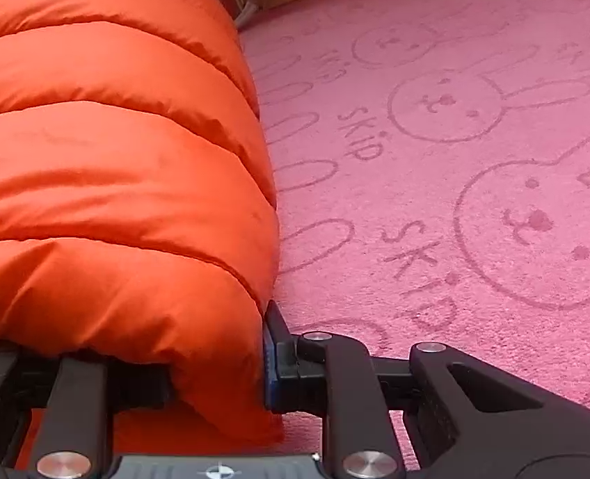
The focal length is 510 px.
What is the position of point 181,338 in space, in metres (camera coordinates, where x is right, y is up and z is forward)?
(-0.020, -0.018, 0.094)

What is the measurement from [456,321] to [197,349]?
9.1cm

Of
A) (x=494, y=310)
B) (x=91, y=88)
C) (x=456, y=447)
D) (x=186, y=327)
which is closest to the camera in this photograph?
(x=456, y=447)

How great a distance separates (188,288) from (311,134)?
185 millimetres

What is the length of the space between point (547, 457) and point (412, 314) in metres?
0.102

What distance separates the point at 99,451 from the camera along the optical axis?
2.41 inches

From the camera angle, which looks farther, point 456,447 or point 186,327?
point 186,327

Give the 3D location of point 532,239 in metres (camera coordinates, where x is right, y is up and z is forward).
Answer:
(0.082, -0.002, 0.168)

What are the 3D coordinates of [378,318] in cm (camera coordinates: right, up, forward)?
(2.7, -2.6, 16.6)

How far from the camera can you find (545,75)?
0.238 meters

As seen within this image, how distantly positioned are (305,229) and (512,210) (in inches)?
3.25

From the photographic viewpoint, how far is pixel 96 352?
0.299 feet

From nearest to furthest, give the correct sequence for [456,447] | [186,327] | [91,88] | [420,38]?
[456,447]
[186,327]
[91,88]
[420,38]

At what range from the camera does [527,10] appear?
11.78 inches

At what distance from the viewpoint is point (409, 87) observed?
0.896 ft

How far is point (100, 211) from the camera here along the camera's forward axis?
10.1 centimetres

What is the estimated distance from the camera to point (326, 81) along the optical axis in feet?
1.022

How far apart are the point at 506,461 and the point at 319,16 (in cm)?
41.2

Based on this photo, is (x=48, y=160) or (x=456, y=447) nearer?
(x=456, y=447)

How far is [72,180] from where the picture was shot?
0.349ft

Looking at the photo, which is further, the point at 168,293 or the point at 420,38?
the point at 420,38

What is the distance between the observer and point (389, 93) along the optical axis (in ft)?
0.904

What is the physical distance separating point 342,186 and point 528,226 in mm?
84
